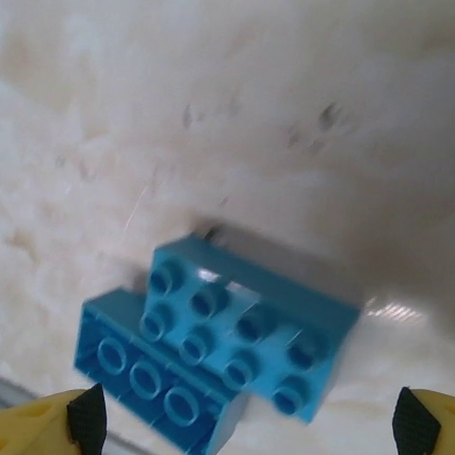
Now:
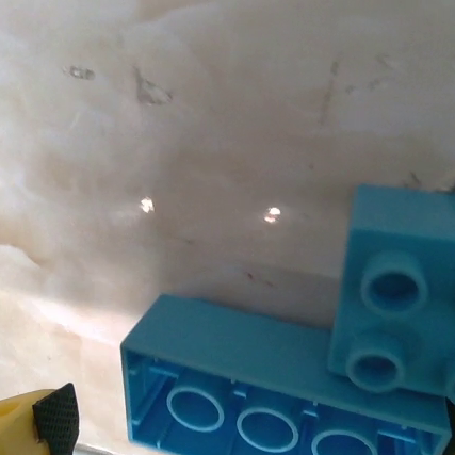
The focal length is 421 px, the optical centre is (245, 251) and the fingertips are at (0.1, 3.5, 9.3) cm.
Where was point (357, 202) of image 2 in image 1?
[167, 238]
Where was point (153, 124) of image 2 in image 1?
[87, 189]
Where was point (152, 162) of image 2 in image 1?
[86, 208]
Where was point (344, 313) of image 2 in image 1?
[148, 294]
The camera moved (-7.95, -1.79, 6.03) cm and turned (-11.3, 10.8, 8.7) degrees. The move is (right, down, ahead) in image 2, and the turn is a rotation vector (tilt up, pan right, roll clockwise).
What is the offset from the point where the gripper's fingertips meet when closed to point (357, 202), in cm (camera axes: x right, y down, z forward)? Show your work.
In image 1: (167, 238)
Lens distortion: small
Corrected for the turn = (167, 238) rotated by (11.3, -10.8, -8.7) degrees = (70, 170)
Shift in x = 70 - 357 = -287 px
Pixels from centre = 70 - 245 = -175 px
Depth = (focal length · move right - pixels from centre · move ahead) / shift = (421 · (-7.95) - (-175) · 6.03) / (-287) = (-3346.95 - (-1055.25)) / (-287) = -2291.7 / (-287) = 8.0 cm
Right of the camera = (x - centre x) · depth / focal length = (357 - 245) · 8.0 / 421 = 2.1 cm
Down from the camera = (y - centre y) · depth / focal length = (202 - 251) · 8.0 / 421 = -0.9 cm
From the fingertips = (right, down, depth) - fingertips = (2.1, -0.9, 8.0) - (0.1, 3.5, 9.3) = (2.0, -4.4, -1.3) cm
Between the fingers? no
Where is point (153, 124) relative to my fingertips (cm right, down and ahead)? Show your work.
In image 1: (87, 189)
Lens distortion: small
Corrected for the turn = (87, 189) rotated by (11.3, -10.8, -8.7) degrees = (-38, 125)
Shift in x = -38 - 153 = -191 px
Pixels from centre = -38 - 245 = -283 px
Depth = (focal length · move right - pixels from centre · move ahead) / shift = (421 · (-7.95) - (-283) · 6.03) / (-191) = (-3346.95 - (-1706.49)) / (-191) = -1640.46 / (-191) = 8.6 cm
Right of the camera = (x - centre x) · depth / focal length = (153 - 245) · 8.6 / 421 = -1.9 cm
Down from the camera = (y - centre y) · depth / focal length = (124 - 251) · 8.6 / 421 = -2.6 cm
From the fingertips = (right, down, depth) - fingertips = (-1.9, -2.6, 8.6) - (0.1, 3.5, 9.3) = (-2.0, -6.1, -0.7) cm
Between the fingers? no
